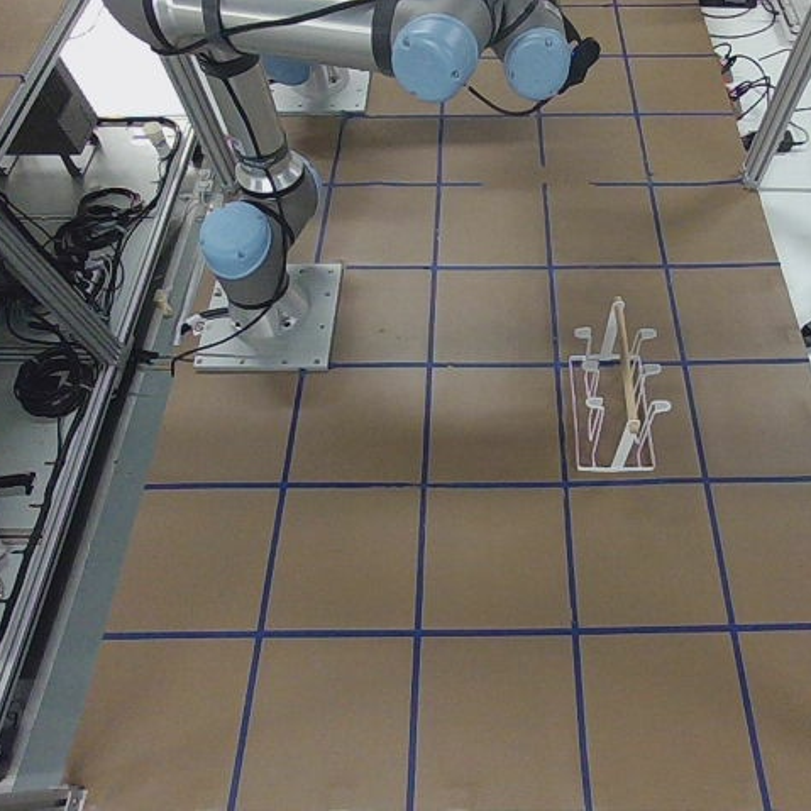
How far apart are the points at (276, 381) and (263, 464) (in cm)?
16.7
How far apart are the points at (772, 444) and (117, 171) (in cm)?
252.3
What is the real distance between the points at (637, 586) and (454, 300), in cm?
63.9
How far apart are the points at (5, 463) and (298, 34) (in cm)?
174.3
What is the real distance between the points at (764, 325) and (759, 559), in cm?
46.8
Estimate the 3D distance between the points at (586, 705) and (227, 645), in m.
0.537
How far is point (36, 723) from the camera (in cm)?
161.1
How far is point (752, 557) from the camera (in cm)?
99.6
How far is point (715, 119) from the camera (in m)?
1.520
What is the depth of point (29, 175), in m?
2.374
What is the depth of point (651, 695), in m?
0.900
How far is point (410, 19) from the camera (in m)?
0.609
